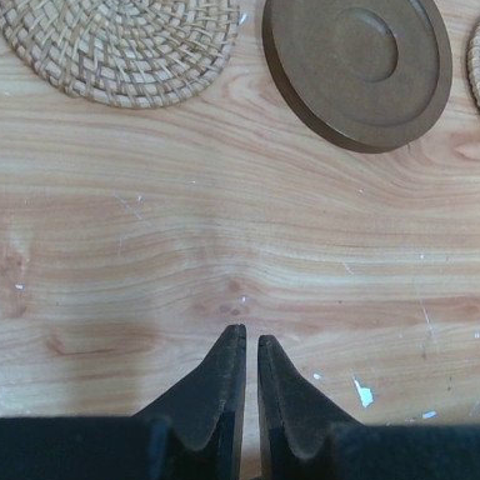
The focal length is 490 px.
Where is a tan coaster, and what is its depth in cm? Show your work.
Pixel: (133, 43)
Edge pixels: (9, 43), (233, 43)
Span in pixels = 233 - 9 = 224 px
True span ≈ 9.4 cm
Distance from the camera = focal length · true span / span in pixels = 490 · 9.4 / 224 = 20.6 cm
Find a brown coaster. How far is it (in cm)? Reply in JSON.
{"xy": [358, 46], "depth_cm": 25.0}
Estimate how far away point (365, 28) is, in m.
0.252
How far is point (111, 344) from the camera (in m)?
0.197
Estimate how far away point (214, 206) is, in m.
0.219
